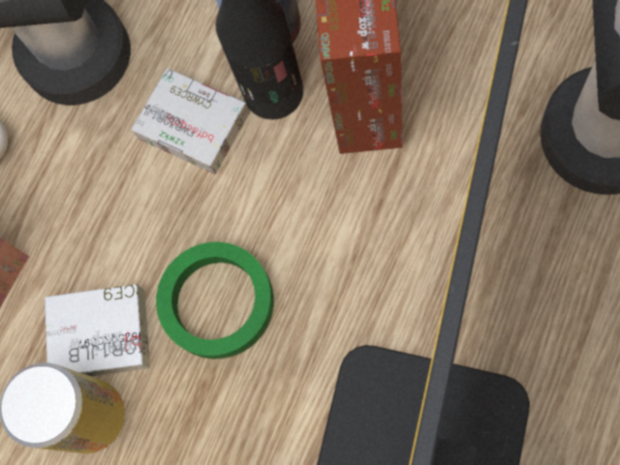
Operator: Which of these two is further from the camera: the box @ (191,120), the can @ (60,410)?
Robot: box
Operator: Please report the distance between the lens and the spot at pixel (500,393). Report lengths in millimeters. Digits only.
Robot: 795
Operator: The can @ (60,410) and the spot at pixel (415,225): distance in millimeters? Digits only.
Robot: 353
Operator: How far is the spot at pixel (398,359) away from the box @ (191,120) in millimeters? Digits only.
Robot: 299
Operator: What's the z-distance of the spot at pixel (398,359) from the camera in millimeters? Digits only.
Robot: 813
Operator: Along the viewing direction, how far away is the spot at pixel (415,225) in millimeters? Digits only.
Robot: 855
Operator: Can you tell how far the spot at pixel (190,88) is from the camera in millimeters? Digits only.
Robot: 888
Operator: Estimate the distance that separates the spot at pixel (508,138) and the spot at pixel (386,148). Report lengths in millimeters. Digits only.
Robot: 117
